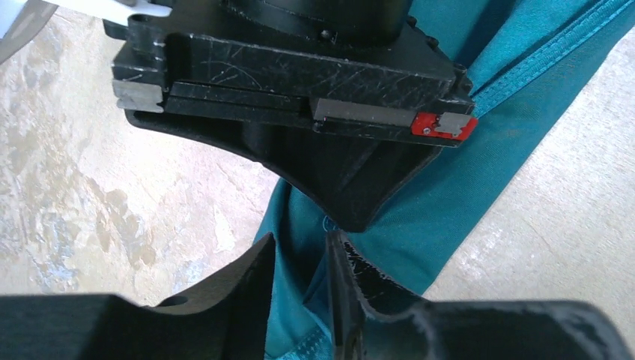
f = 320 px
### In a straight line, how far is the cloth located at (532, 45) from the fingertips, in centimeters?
13.0 centimeters

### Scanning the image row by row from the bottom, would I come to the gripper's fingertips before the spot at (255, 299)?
no

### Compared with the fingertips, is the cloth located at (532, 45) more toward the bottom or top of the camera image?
top

